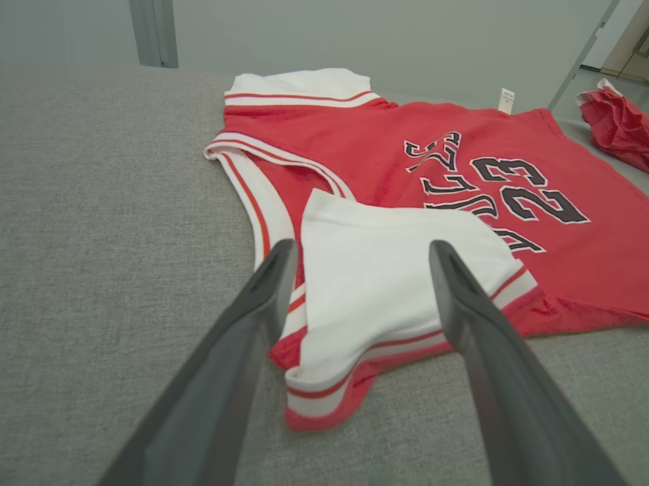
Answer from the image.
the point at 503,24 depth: 26.0 inches
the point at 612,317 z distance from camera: 7.5 inches
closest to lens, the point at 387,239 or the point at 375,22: the point at 387,239
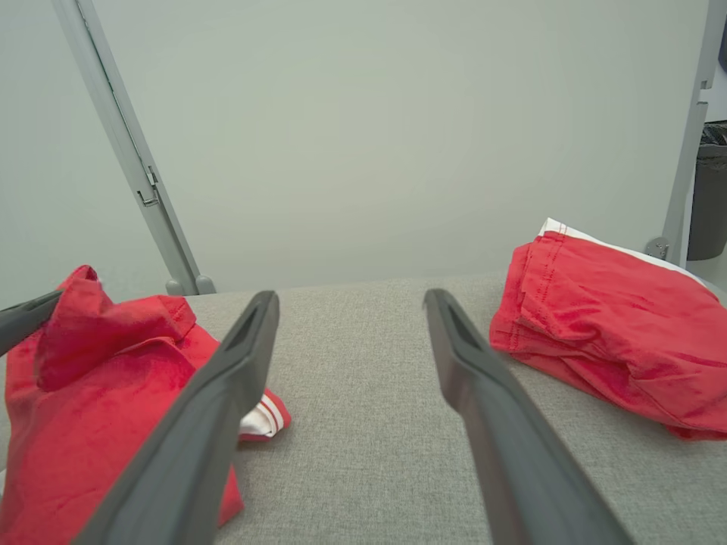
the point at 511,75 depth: 22.8 inches
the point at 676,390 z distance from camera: 8.1 inches
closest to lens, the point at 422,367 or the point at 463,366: the point at 463,366
